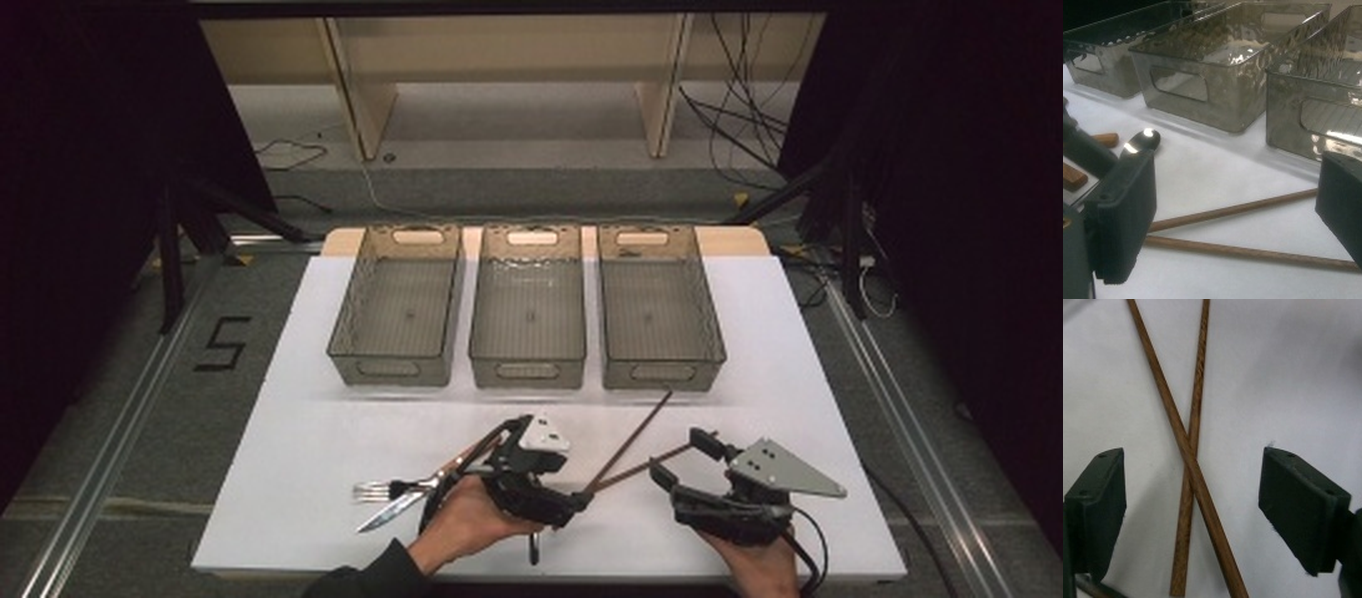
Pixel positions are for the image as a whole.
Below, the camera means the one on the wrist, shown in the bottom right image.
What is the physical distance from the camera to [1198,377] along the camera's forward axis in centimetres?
17.5

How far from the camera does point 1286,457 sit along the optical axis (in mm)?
94

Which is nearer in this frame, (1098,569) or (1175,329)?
(1098,569)

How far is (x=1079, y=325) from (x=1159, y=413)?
3.28 inches

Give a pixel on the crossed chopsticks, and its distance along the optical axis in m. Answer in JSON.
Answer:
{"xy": [1190, 454], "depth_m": 0.148}

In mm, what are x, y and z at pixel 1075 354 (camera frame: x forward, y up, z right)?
(157, 59, -85)

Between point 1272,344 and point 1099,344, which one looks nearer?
point 1099,344

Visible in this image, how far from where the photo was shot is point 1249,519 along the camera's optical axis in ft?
0.474

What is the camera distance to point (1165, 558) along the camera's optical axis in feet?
0.408

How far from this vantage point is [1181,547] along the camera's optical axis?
128 millimetres

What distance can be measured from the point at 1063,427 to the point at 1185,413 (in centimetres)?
7.0

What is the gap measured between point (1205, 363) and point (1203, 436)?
56mm

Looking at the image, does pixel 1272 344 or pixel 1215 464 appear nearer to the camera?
pixel 1215 464

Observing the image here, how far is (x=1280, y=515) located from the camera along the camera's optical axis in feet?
0.303

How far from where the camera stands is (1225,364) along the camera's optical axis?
187 mm

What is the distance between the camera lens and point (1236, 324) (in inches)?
8.17

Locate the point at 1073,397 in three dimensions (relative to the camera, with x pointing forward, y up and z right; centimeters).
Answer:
(14.4, 2.9, -7.9)

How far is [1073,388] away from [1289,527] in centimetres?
13.4
